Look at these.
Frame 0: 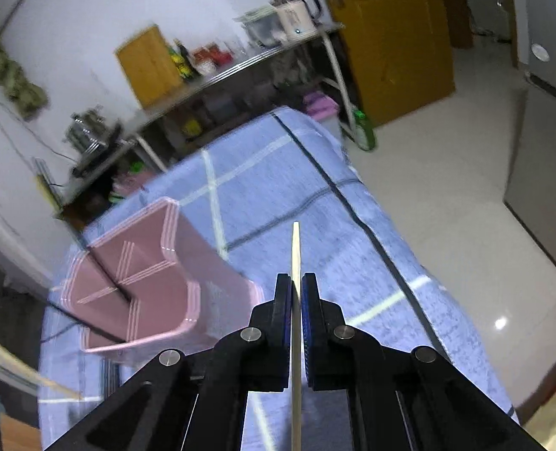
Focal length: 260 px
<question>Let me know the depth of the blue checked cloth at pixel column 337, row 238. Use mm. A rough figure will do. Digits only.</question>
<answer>269</answer>
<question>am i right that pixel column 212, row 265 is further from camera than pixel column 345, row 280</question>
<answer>No</answer>
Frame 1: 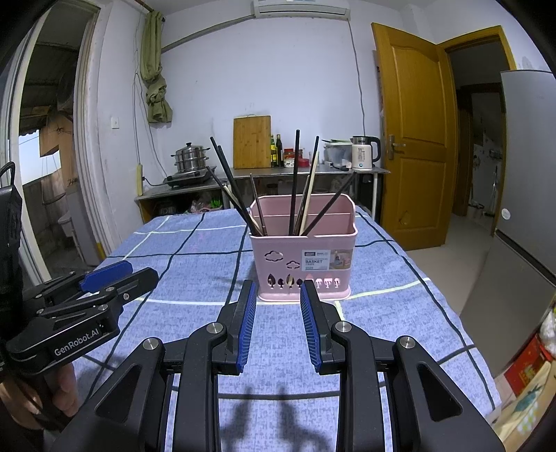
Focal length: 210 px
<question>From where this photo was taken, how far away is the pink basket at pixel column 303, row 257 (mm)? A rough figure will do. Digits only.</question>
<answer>287</answer>
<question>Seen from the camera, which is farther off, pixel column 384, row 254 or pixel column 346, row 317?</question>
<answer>pixel column 384, row 254</answer>
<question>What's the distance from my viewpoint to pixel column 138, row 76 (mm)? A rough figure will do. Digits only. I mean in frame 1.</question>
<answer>1105</answer>
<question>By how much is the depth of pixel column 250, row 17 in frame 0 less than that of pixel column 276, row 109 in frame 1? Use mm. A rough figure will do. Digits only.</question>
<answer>539</answer>
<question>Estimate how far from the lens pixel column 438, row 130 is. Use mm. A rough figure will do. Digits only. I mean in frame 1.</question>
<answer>1214</answer>
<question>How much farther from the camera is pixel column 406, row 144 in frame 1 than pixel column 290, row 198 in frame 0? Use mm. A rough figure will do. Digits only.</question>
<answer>944</answer>
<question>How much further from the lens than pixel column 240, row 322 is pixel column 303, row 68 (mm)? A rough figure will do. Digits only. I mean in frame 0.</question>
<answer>1114</answer>
